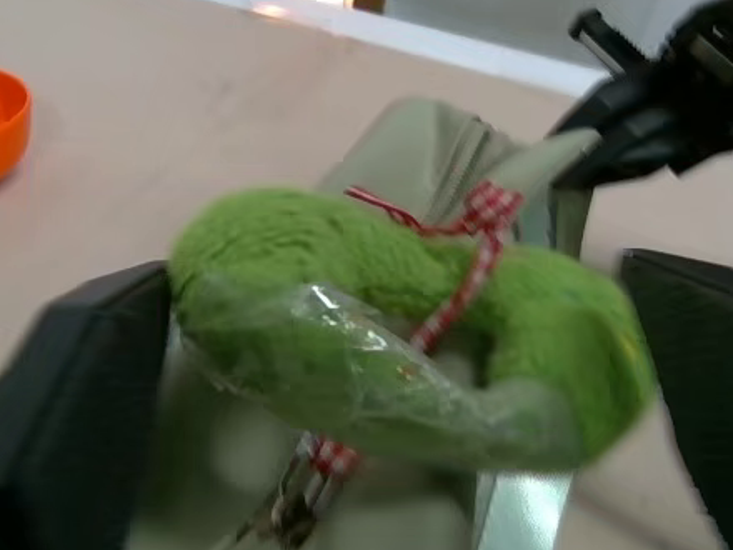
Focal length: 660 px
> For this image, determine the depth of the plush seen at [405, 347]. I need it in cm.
10 centimeters
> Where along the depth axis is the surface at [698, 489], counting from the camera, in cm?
9 centimeters
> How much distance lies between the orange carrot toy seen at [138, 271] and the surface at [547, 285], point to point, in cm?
no orange carrot toy in view
